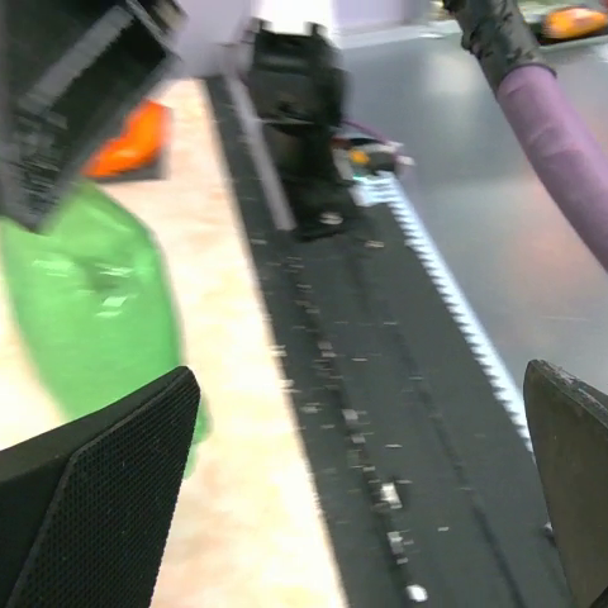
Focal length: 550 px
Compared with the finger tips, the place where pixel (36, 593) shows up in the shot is lower.
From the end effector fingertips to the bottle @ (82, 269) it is 11.0 cm.
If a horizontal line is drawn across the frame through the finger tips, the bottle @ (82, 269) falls above it.
